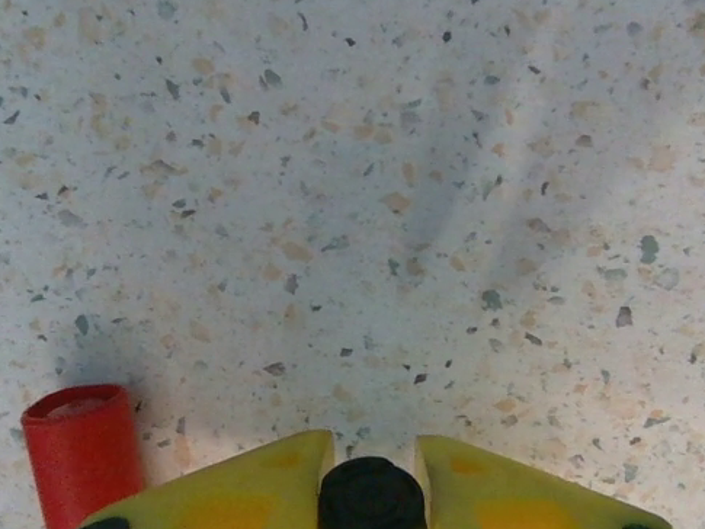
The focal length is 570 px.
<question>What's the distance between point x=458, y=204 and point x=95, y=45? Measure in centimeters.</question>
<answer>6.7 cm</answer>
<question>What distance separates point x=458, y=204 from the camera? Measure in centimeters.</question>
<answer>9.3 cm</answer>
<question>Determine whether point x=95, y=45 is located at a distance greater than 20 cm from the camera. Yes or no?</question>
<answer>No</answer>
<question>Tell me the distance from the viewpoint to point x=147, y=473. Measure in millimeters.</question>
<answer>106 mm</answer>
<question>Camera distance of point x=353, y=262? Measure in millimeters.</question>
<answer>97 mm</answer>
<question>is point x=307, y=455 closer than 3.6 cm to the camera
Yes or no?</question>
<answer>No</answer>
